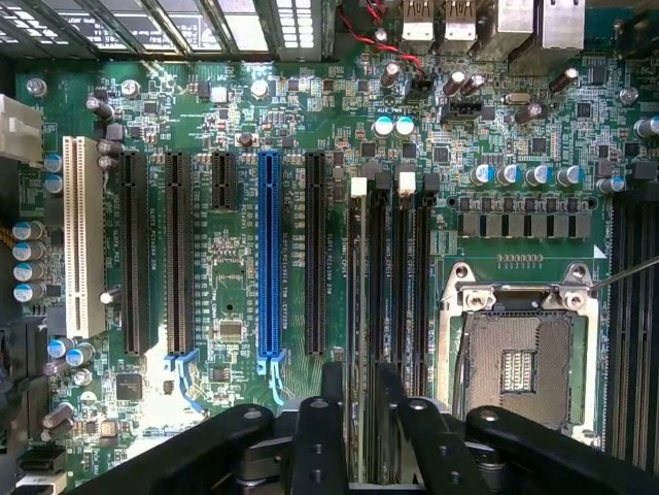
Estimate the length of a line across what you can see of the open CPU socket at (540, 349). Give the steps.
Real size ≈ 7.6 cm
Endpoints: (439, 346), (596, 352)
Apparent size = √((596 − 439)² + (352 − 346)²) = 157 px
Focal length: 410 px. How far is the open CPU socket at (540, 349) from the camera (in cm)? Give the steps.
Depth = focal length × real size ÷ apparent size = 410 × 7.6 ÷ 157 = 19.8 cm
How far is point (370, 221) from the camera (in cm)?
18.5
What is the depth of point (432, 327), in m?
0.189
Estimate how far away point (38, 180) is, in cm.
18.3
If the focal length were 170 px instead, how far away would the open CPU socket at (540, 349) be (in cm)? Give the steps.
Depth = focal length × real size ÷ apparent size = 170 × 7.6 ÷ 157 = 8.2 cm
